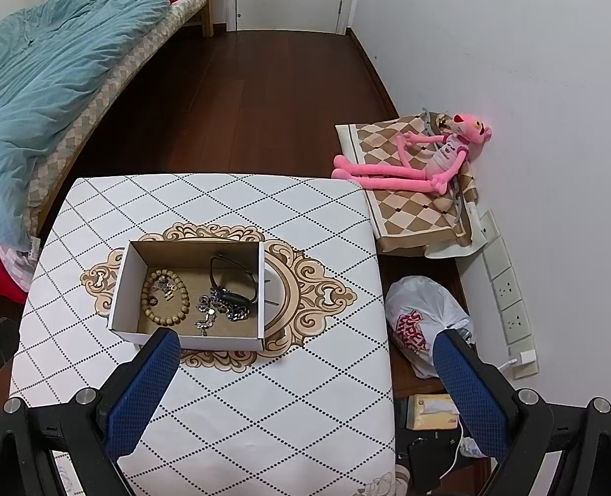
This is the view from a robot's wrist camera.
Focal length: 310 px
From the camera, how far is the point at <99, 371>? 0.315 m.
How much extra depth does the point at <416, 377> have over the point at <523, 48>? 0.301 m.
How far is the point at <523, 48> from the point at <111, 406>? 0.863 m.
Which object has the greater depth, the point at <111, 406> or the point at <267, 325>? The point at <267, 325>.
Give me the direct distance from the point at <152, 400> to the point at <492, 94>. 0.896 m.
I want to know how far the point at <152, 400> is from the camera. 0.081 m.
